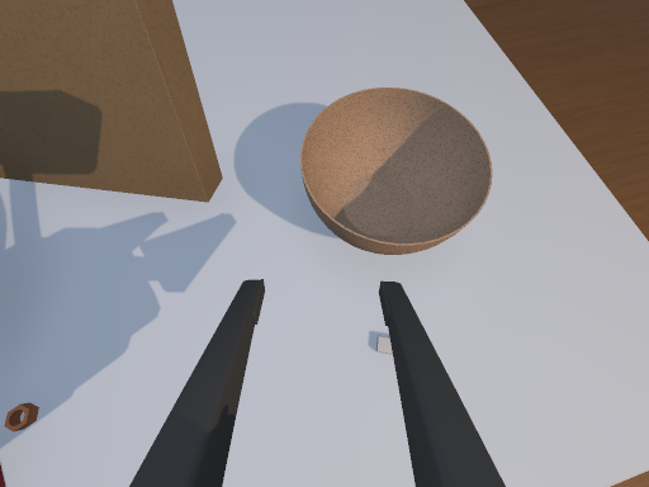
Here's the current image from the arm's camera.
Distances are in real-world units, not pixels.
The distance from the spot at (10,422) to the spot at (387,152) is 12.2 inches.
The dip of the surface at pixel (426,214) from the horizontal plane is 44 degrees.
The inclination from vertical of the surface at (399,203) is 90 degrees.
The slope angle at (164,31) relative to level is 90 degrees.
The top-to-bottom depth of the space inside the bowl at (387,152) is 2.3 inches.
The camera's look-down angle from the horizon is 69 degrees.
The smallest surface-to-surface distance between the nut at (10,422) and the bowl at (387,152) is 8.5 inches.
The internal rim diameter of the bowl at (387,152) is 4.5 inches.
